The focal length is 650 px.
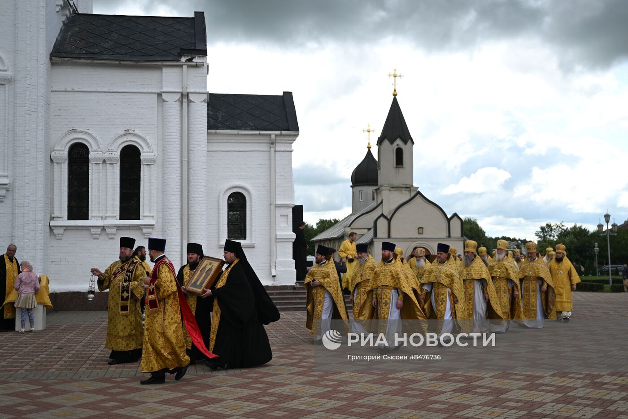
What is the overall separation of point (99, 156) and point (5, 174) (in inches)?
98.8

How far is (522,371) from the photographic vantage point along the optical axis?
8.33 metres

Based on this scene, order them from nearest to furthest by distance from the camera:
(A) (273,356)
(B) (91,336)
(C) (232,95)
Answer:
1. (A) (273,356)
2. (B) (91,336)
3. (C) (232,95)

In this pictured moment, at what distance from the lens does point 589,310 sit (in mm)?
18812

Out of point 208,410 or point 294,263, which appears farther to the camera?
point 294,263

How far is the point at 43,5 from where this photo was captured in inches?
680

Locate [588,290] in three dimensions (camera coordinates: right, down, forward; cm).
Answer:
(1325, 391, 3152)

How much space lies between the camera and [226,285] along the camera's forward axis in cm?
890

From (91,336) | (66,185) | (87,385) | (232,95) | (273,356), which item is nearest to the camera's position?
(87,385)

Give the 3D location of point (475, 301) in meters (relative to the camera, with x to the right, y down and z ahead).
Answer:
(3.11, 1.78, 12.58)

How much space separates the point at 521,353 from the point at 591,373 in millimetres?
1834

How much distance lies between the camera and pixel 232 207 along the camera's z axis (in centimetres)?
2016

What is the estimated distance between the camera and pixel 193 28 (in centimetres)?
2044

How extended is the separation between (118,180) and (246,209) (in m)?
3.97

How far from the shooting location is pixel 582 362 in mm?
9008

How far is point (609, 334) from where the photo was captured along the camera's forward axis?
12.4 meters

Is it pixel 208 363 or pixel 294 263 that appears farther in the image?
pixel 294 263

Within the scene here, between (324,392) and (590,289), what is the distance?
90.5 feet

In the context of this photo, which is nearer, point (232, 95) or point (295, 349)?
point (295, 349)

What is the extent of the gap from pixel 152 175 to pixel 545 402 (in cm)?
1405

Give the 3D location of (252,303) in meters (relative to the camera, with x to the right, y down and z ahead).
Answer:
(-0.84, 1.28, 8.94)

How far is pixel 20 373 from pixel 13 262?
20.3 ft

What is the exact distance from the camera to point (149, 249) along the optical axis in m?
8.29
